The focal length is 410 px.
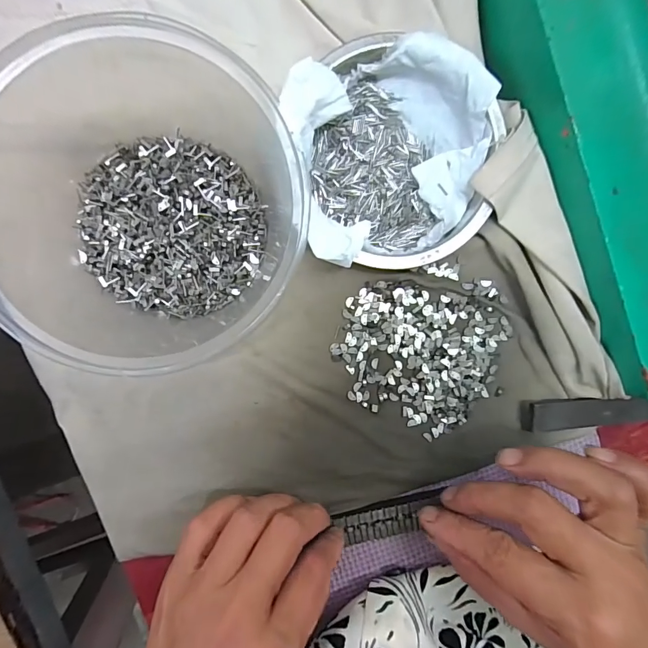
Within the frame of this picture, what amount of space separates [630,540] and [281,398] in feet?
0.586

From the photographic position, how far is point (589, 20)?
0.200 meters

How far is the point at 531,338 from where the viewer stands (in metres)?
0.250

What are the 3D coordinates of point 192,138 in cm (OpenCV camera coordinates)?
(-7.4, -10.4, 22.7)

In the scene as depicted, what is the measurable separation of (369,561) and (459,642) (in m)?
0.063

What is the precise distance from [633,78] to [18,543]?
437 mm

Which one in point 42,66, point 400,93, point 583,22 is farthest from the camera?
point 400,93

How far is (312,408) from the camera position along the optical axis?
9.64 inches

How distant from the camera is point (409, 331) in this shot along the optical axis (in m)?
0.247

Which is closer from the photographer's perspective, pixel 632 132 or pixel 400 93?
pixel 632 132

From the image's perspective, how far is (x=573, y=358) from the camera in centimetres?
23.9

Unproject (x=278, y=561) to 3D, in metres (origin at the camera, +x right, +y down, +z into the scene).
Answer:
(-0.020, 0.107, 0.182)

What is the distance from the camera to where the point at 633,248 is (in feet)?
0.699

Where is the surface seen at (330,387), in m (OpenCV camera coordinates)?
(0.004, 0.038, 0.244)

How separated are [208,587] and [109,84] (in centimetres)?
23.1

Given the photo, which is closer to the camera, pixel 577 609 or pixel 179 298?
pixel 577 609

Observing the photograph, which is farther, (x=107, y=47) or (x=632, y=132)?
(x=632, y=132)

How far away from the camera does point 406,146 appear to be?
244 mm

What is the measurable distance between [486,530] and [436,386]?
0.081m

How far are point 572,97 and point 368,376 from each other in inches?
7.10

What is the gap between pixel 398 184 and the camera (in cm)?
24.4

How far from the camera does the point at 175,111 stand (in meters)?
0.212

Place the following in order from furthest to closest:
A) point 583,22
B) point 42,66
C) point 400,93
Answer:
point 400,93
point 583,22
point 42,66
